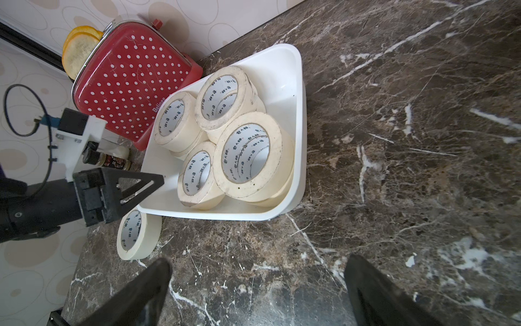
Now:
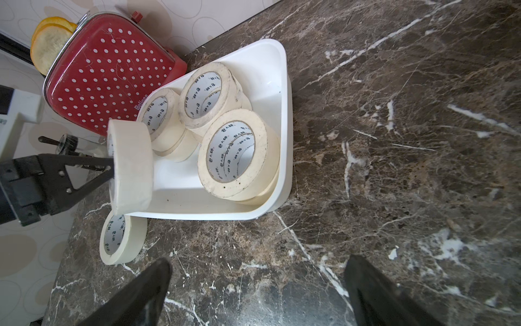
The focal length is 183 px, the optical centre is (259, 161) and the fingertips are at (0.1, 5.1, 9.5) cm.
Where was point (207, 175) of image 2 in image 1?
[222, 175]
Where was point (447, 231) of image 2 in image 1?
[470, 240]
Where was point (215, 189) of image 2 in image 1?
[229, 189]
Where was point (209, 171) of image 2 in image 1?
[224, 171]
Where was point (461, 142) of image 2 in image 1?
[485, 147]
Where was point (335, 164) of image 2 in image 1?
[349, 168]
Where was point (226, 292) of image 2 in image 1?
[238, 292]
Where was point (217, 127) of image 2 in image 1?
[232, 129]
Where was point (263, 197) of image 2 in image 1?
[276, 199]
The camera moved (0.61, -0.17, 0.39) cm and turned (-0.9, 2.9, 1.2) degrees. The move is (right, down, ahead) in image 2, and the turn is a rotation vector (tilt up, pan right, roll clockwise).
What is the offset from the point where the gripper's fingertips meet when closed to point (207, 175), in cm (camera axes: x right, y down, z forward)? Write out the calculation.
In image 1: (222, 175)
Lens distortion: small
Corrected for the turn = (222, 175) rotated by (0.9, -2.9, -1.2) degrees = (213, 173)
Shift in x = 213 − 207 = 6 px, too small to triangulate
Depth by eye ≈ 24.8 cm
Right of the camera ≈ -7.0 cm
Down from the camera ≈ 1.7 cm
From the fingertips = (right, down, depth) − fingertips = (-7.0, 1.7, 24.8) − (0.1, 5.1, 9.5) = (-7.1, -3.4, 15.3) cm
Would closing now pinch that exact spot? no
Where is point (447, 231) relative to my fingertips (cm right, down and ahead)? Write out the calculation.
In image 1: (470, 240)
Lens distortion: small
Corrected for the turn = (470, 240) rotated by (0.9, -2.9, -1.2) degrees = (450, 228)
Shift in x = 450 − 447 = 3 px, too small to triangulate
Depth by eye ≈ 17.9 cm
Right of the camera ≈ 18.5 cm
Down from the camera ≈ 6.4 cm
From the fingertips = (right, down, depth) − fingertips = (18.5, 6.4, 17.9) − (0.1, 5.1, 9.5) = (18.4, 1.3, 8.4) cm
Would closing now pinch that exact spot? no
